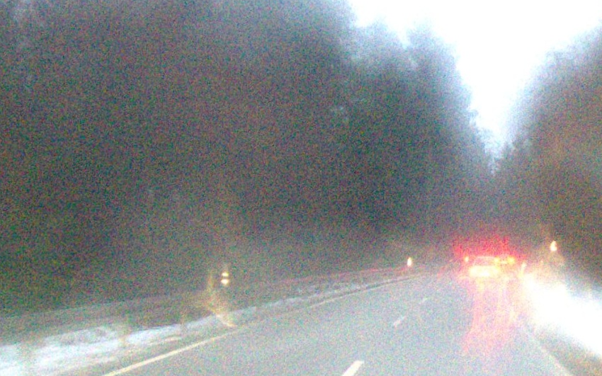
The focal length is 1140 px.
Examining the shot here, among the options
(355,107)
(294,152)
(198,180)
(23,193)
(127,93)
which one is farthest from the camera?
(355,107)

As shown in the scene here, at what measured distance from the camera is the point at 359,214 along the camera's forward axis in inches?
3117

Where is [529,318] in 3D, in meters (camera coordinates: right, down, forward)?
(5.19, 2.83, 25.58)

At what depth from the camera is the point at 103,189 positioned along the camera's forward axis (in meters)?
35.4

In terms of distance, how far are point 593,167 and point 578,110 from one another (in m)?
19.6

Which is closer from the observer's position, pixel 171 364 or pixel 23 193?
pixel 171 364

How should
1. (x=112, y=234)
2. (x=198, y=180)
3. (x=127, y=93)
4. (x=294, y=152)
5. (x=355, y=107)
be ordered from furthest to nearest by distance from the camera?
(x=355, y=107)
(x=294, y=152)
(x=198, y=180)
(x=127, y=93)
(x=112, y=234)

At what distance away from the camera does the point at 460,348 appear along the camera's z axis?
19.4 meters

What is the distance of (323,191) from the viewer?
67553 millimetres

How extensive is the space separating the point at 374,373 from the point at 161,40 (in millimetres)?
23705

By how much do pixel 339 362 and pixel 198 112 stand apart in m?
22.9

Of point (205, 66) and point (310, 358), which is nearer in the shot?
point (310, 358)

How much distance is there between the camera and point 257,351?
18763mm

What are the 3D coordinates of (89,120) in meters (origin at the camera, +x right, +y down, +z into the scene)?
(-6.40, -1.94, 36.22)

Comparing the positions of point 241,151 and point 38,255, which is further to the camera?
point 241,151

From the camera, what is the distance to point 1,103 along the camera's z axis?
24076 mm

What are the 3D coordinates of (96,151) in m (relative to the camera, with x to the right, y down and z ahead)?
(-6.92, -1.15, 40.42)

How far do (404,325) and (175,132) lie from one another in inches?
633

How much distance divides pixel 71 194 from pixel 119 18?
7.77 meters

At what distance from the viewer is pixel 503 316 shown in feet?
83.9

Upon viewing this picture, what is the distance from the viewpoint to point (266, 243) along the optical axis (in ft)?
173

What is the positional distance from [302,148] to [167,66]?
79.9 feet

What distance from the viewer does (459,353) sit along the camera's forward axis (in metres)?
18.1
